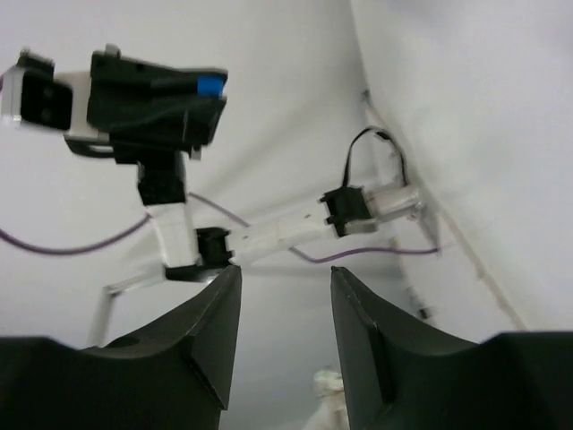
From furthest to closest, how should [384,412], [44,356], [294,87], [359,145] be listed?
1. [359,145]
2. [294,87]
3. [384,412]
4. [44,356]

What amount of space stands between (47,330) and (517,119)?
151.2 centimetres

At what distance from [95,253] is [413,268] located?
0.914 m

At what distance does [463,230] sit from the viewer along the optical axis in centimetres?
46.9

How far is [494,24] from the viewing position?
247mm

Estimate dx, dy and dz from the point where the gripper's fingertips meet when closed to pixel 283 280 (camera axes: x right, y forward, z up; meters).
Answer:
(-0.031, 1.071, -0.191)

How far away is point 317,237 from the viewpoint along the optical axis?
628 millimetres

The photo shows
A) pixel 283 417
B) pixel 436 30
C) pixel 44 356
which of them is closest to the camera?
pixel 44 356

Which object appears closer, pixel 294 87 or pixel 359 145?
pixel 294 87

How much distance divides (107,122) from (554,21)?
0.306 m

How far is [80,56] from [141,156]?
1.675 ft

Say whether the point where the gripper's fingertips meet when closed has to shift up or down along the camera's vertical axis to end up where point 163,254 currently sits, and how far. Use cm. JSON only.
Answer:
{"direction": "down", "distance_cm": 3.7}

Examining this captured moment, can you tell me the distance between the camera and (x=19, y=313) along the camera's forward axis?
117.6cm

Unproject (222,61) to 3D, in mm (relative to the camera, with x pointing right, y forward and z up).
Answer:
(-154, 765, 345)

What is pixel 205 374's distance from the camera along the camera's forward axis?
81mm

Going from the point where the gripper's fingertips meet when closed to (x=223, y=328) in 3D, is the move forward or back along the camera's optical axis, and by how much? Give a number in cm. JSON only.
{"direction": "back", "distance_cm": 4.7}

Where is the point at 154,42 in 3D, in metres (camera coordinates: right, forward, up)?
(-0.288, 0.724, 0.367)

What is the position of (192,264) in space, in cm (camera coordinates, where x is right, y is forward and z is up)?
(-17.3, 60.7, -7.8)

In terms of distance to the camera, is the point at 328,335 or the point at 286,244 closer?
the point at 286,244

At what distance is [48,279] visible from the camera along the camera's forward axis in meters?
1.085

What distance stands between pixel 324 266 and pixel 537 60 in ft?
3.343

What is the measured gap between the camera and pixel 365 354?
8.4cm

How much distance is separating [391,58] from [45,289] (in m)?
1.204

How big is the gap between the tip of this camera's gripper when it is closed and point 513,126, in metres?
0.229

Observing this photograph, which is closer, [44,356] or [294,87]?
[44,356]

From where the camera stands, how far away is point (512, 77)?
0.812 feet

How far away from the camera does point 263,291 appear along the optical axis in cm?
124.5
